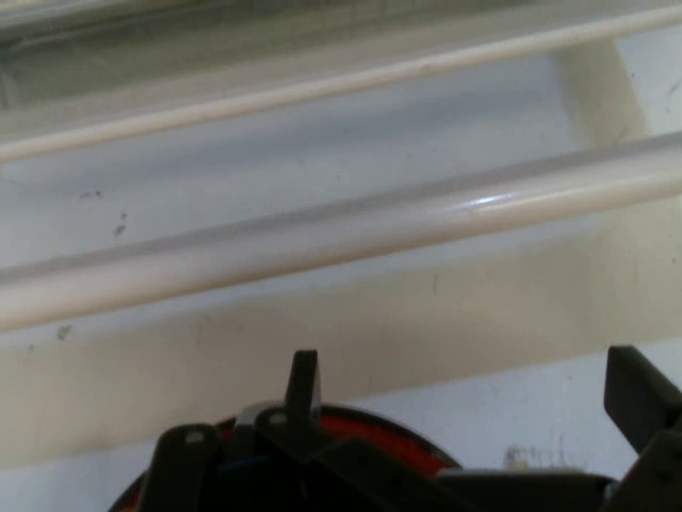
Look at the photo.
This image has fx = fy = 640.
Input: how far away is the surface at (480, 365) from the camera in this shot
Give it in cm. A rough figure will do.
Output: Seen from the camera, the surface at (480, 365) lies at a depth of 29 cm.
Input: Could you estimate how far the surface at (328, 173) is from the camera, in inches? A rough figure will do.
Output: The range from the camera to the surface at (328, 173) is 14 in.
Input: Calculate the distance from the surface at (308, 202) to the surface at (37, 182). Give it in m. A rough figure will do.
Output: distance from the surface at (308, 202) to the surface at (37, 182) is roughly 0.16 m
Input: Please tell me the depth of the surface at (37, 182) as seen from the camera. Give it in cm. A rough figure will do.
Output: The surface at (37, 182) is at a depth of 38 cm.
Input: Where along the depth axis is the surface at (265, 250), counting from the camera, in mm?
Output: The distance from the camera to the surface at (265, 250) is 197 mm.
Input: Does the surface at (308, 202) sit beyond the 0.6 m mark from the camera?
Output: nope
